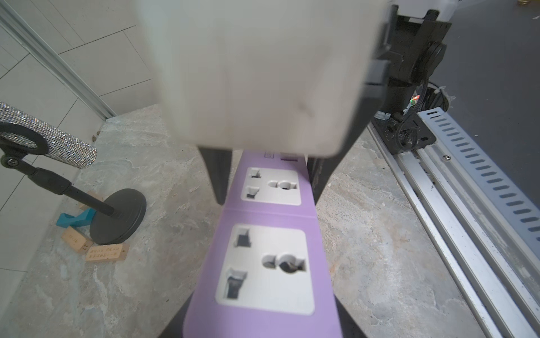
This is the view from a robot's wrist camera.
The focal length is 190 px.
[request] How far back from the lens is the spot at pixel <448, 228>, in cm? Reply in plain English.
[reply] The spot at pixel <448, 228> has a depth from the camera of 25.5cm.
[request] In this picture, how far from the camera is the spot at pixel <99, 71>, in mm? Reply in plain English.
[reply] From where the picture was taken, the spot at pixel <99, 71> is about 549mm away.
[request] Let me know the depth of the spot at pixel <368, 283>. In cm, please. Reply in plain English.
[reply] The camera is separated from the spot at pixel <368, 283> by 24.5cm.
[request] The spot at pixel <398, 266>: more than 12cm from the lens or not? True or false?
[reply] True.
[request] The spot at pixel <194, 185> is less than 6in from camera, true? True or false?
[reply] False.
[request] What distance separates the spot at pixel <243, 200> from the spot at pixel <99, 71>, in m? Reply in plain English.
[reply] A straight line from the spot at pixel <243, 200> to the spot at pixel <99, 71> would be 0.720m long.
